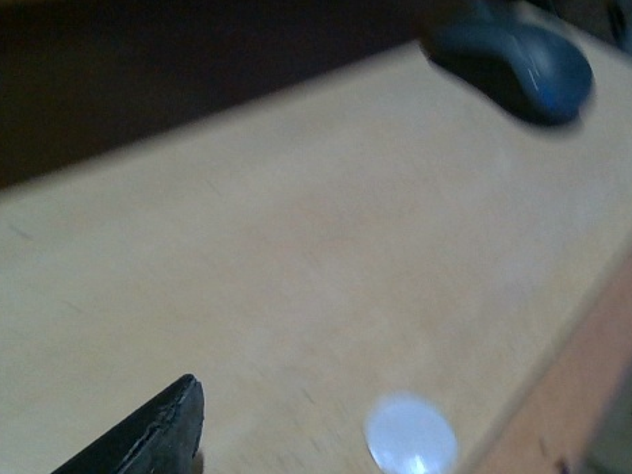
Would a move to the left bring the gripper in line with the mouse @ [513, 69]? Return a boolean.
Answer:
false
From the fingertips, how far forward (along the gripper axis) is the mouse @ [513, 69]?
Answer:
0.231 meters
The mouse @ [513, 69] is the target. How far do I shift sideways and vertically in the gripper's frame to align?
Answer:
right 0.069 meters, up 0.026 meters
